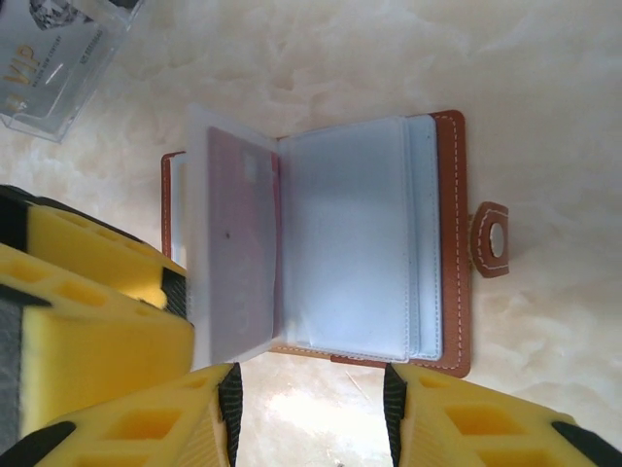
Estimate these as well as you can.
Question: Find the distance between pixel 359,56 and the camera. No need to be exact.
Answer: 7 inches

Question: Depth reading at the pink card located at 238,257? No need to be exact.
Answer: 6 inches

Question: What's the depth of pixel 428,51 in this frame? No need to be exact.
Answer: 6 inches

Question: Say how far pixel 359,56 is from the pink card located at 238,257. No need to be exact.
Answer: 4 inches

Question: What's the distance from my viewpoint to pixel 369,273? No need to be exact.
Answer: 6 inches

